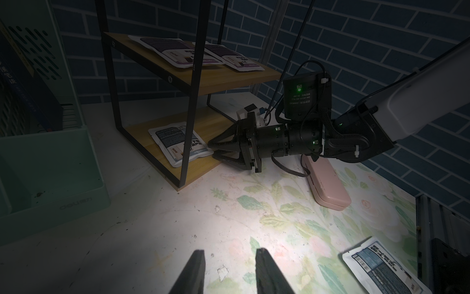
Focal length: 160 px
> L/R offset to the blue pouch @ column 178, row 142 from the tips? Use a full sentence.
The lateral offset of the blue pouch @ column 178, row 142 from the gripper fingertips is 10.8 cm left.
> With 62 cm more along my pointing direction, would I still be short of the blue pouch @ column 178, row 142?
No
